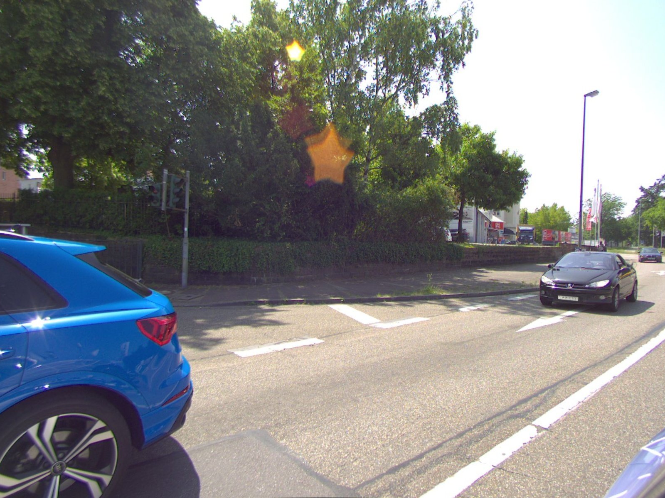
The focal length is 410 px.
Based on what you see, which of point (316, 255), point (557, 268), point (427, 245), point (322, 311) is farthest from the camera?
point (427, 245)

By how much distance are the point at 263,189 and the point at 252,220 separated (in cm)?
107

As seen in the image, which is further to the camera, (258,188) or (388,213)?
(388,213)

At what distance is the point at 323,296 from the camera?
11.0 m

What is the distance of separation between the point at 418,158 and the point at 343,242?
440 cm

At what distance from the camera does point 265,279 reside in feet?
43.9

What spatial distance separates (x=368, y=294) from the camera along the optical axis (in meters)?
11.5

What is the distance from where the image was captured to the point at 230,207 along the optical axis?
13359mm

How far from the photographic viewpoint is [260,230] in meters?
15.2

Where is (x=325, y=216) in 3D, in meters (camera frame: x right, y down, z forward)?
(-0.27, -1.18, 15.27)

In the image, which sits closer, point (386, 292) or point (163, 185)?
point (386, 292)

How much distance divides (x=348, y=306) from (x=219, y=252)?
17.2 feet

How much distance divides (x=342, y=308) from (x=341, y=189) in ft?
19.4

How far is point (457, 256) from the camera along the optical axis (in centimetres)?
2133

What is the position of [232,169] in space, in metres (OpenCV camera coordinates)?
(-3.09, -2.37, 12.63)

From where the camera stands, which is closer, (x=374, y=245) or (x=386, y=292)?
(x=386, y=292)

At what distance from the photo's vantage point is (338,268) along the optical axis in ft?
51.1

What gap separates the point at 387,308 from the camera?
9734 mm

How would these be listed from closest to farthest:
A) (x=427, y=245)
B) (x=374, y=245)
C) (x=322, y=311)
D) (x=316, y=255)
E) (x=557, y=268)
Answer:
(x=322, y=311) → (x=557, y=268) → (x=316, y=255) → (x=374, y=245) → (x=427, y=245)

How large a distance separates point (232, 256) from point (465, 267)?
43.8ft

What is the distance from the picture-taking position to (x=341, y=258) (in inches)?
613

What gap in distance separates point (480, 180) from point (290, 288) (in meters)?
18.9

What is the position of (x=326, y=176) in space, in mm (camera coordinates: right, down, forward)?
(-200, -2301, 13475)
